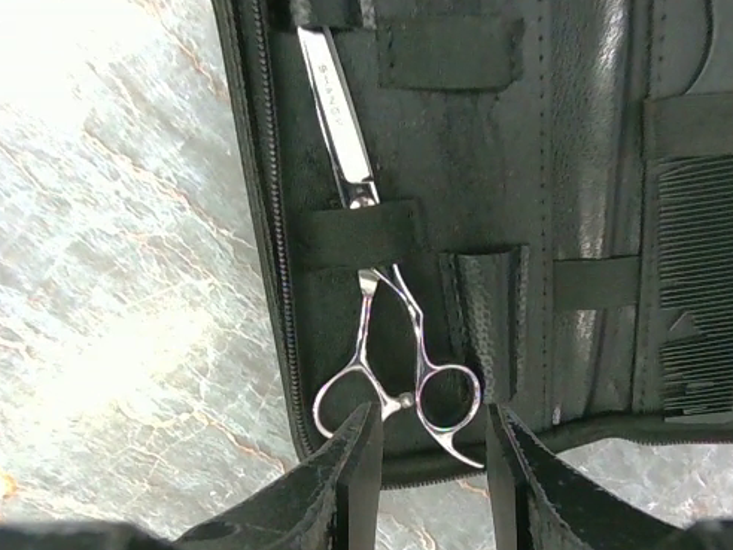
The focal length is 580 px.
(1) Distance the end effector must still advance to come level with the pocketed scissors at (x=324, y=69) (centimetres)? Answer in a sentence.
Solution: Only counting the approach direction, the pocketed scissors at (x=324, y=69) is forward of the fingertip plane by 7.6 centimetres.
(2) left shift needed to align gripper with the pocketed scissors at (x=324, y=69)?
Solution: yes
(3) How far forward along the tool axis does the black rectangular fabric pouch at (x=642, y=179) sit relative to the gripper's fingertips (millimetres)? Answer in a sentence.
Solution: The axial distance from the jaws to the black rectangular fabric pouch at (x=642, y=179) is 83 millimetres.
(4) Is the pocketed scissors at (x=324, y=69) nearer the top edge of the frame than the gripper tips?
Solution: Yes.
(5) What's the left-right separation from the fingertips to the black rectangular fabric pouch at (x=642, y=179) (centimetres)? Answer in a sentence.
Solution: The lateral shift required before the jaws line up with the black rectangular fabric pouch at (x=642, y=179) is 6.9 centimetres to the right.
